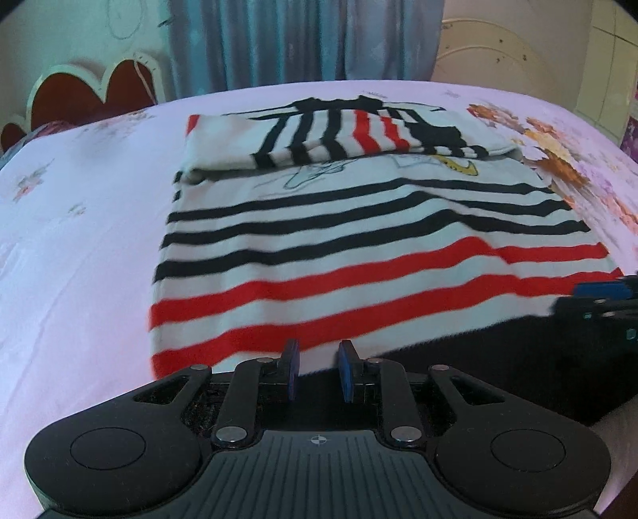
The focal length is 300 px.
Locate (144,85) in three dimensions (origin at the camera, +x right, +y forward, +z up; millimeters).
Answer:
(-1001, 1222, 1081)

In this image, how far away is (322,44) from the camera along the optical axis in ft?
4.164

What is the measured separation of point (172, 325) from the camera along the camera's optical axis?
17.5 cm

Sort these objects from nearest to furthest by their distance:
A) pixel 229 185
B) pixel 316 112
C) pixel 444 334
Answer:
pixel 444 334, pixel 229 185, pixel 316 112

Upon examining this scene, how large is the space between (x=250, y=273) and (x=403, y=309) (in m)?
0.106

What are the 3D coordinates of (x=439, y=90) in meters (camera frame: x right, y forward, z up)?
(0.300, 0.598, 0.463)

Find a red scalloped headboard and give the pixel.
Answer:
(92, 96)

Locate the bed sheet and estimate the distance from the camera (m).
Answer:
[80, 224], 0.255 m

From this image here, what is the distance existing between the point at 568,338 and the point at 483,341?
0.221ft

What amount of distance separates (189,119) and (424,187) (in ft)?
1.152

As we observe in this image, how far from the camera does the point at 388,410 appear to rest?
0.069 metres

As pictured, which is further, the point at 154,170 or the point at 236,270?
the point at 154,170

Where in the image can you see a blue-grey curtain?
[303,40]

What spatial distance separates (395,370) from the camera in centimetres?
9.2

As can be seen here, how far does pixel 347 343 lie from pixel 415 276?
0.283 ft

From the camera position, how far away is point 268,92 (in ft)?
1.793

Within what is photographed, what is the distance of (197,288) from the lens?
19.8 cm

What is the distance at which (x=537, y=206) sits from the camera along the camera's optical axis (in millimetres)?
274

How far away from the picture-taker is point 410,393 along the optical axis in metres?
0.078

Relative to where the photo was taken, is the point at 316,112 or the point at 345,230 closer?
the point at 345,230
